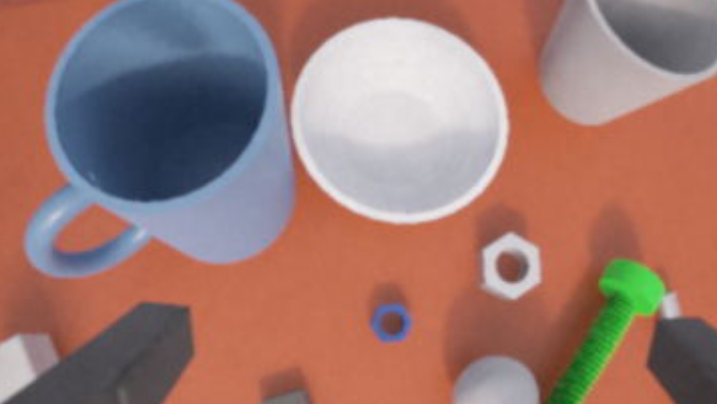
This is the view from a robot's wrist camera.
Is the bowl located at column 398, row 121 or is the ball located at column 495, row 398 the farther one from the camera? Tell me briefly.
The bowl is farther.
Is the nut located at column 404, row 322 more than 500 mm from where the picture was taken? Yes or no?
no
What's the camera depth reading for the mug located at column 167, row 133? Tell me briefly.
Maybe 242 mm.
